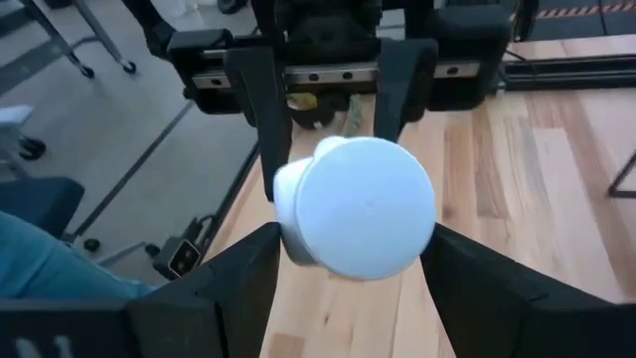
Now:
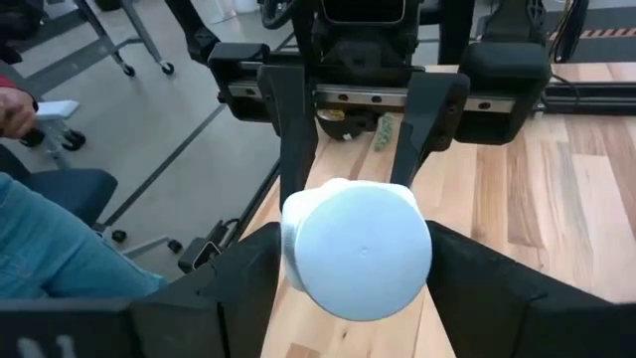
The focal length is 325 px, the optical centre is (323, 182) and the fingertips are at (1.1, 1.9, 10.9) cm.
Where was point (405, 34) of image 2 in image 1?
[369, 5]
